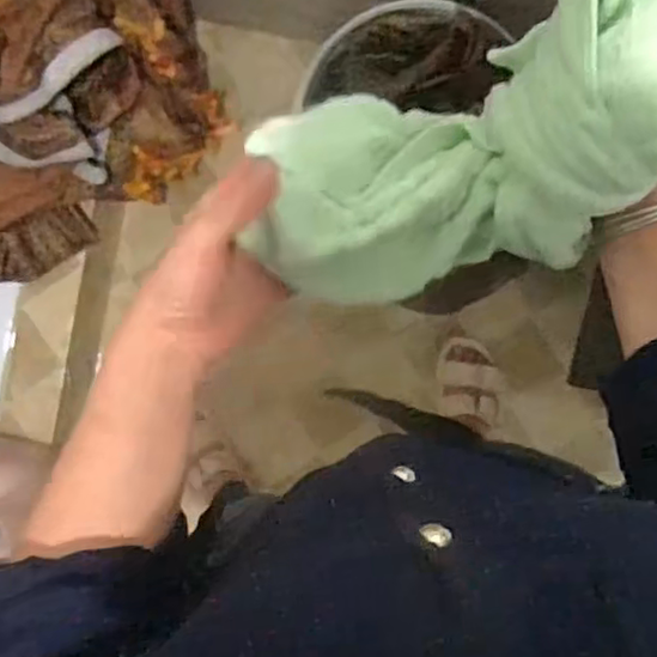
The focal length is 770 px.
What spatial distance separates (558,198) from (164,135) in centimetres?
75.8

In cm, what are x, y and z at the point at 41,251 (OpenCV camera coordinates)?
(-40.3, -10.2, 108.8)

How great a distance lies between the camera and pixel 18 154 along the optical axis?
1.007 metres

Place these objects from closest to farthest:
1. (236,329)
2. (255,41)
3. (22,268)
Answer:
(236,329), (22,268), (255,41)

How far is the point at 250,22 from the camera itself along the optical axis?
49.74 inches

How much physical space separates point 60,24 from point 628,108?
0.756m

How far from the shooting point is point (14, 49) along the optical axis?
923 mm

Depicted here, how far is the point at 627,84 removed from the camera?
364mm

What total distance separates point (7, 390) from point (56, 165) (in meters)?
0.340

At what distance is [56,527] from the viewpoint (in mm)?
356

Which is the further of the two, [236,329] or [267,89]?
[267,89]

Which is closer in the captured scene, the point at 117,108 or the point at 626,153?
the point at 626,153

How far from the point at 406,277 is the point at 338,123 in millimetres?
99

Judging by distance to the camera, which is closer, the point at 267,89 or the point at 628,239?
the point at 628,239

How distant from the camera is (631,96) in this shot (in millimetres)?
367

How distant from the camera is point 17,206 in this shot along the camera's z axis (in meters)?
1.046

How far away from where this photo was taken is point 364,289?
46.1 centimetres

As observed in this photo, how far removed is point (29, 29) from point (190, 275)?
69.2 cm

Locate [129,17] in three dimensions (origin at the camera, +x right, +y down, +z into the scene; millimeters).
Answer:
(-253, -385, 1025)

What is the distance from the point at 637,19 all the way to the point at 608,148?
0.187 feet

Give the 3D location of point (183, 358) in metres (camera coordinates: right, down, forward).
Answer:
(-0.076, 0.017, 0.402)

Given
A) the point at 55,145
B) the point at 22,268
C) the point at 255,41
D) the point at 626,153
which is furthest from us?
the point at 255,41

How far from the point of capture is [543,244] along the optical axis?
0.452 m
